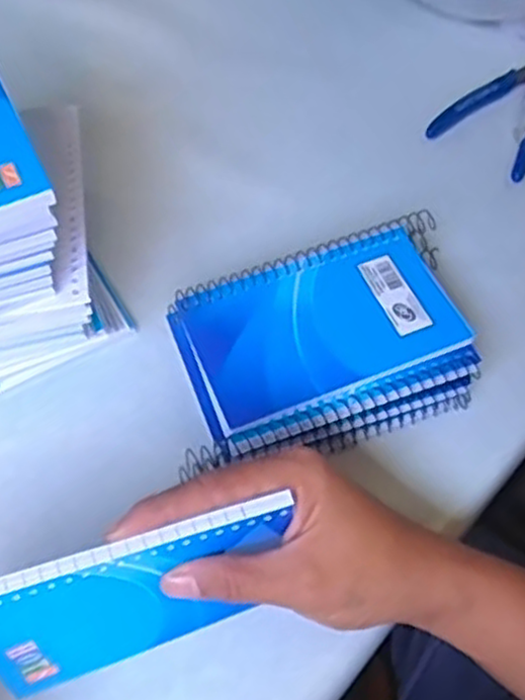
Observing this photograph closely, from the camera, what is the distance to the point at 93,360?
0.41 m

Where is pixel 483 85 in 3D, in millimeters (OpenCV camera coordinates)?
(150, -180, 515)

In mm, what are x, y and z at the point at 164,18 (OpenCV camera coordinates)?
(-72, -246, 576)

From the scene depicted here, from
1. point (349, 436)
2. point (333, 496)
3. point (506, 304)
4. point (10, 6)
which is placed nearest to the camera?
point (333, 496)

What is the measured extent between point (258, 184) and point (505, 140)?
0.538 ft

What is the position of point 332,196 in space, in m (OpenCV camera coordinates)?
(0.044, -0.097, 0.480)

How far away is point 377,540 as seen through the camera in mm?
295

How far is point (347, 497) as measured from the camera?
298mm

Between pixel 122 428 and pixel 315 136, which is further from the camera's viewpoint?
pixel 315 136

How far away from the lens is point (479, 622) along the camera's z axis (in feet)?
0.98

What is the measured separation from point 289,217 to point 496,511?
0.62 meters

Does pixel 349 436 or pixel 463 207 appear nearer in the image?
pixel 349 436

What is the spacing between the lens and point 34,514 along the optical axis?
0.37m

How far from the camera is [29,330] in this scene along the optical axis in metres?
0.36

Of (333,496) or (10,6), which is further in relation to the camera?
(10,6)

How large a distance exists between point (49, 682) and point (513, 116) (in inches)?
16.95

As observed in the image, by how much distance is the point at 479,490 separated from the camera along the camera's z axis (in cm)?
37.3

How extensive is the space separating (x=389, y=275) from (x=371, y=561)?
16.4cm

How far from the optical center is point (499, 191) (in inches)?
18.68

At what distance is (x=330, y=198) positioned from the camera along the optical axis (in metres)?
0.48

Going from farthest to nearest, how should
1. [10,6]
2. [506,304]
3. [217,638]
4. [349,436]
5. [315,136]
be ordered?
[10,6]
[315,136]
[506,304]
[349,436]
[217,638]

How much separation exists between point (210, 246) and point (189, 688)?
24.8cm

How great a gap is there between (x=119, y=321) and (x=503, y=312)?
0.708 ft
